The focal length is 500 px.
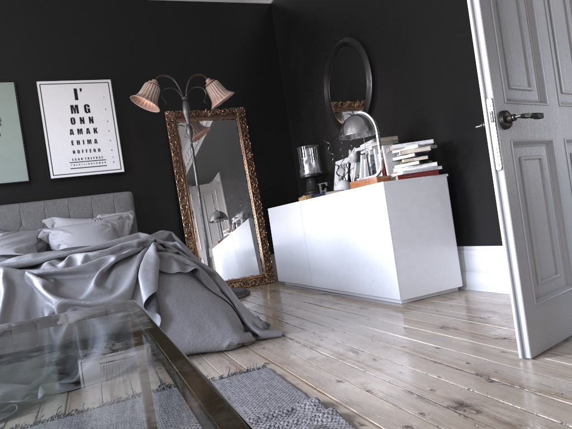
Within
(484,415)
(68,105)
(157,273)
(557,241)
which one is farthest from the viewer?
(68,105)

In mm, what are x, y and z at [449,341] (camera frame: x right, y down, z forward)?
(816, 580, 2464)

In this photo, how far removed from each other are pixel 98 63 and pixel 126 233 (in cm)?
201

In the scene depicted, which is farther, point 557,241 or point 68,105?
point 68,105

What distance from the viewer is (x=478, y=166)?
349 centimetres

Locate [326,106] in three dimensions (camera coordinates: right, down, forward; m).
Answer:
(0.43, -1.26, 5.30)

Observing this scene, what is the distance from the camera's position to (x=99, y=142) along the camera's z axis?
18.0 feet

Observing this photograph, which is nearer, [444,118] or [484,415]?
[484,415]

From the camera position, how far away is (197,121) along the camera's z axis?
593cm

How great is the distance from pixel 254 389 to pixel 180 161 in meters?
4.06

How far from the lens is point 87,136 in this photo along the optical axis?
5455mm

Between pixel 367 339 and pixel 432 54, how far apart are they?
2298 millimetres

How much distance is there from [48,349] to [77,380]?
9.8 inches

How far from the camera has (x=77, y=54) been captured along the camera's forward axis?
551cm

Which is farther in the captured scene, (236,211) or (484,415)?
(236,211)

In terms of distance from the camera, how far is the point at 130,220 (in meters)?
5.20

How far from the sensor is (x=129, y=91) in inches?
224

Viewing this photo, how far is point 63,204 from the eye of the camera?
5232mm

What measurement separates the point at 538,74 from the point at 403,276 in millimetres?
1631

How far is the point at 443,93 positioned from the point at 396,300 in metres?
1.59

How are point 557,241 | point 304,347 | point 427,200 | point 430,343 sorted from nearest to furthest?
point 557,241
point 430,343
point 304,347
point 427,200

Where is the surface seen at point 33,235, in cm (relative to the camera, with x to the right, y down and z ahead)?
(-244, 11, 478)

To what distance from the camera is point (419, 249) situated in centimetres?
354
